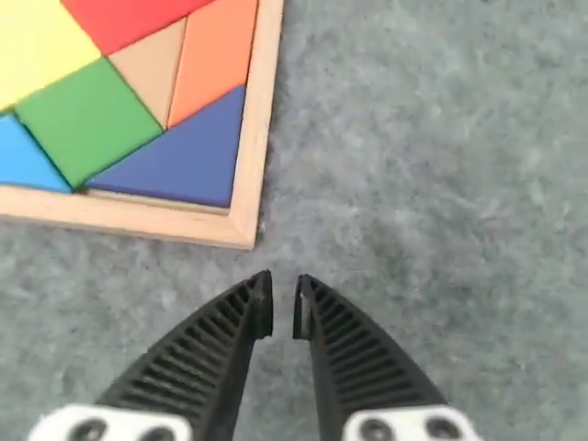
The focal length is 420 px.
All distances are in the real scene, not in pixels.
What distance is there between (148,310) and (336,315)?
69 mm

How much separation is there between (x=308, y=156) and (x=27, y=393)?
0.407ft

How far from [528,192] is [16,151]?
7.77 inches

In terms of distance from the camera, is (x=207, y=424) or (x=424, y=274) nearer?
(x=207, y=424)

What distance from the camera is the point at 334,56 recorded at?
0.179m

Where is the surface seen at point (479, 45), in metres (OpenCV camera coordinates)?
(0.088, -0.079, 0.194)

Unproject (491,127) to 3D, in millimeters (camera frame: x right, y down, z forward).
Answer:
(89, -39, 185)

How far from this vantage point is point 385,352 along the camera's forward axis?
93 mm

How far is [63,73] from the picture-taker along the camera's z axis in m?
0.145

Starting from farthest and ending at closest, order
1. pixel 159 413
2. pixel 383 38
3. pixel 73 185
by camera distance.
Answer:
pixel 383 38, pixel 73 185, pixel 159 413

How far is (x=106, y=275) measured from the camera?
0.141 metres

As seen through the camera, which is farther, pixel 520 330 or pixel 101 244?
pixel 520 330

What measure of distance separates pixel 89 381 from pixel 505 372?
149 mm

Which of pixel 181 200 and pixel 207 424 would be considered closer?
pixel 207 424

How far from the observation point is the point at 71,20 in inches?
5.90

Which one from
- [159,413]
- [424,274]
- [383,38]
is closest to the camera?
[159,413]

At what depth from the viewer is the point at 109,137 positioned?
0.143 meters

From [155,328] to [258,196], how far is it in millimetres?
57

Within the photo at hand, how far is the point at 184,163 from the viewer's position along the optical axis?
0.146m

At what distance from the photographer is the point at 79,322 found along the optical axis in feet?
0.448

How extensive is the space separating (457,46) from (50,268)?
190mm

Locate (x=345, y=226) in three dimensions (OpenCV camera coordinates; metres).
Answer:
(0.022, 0.004, 0.162)

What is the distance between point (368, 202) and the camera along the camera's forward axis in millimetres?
166
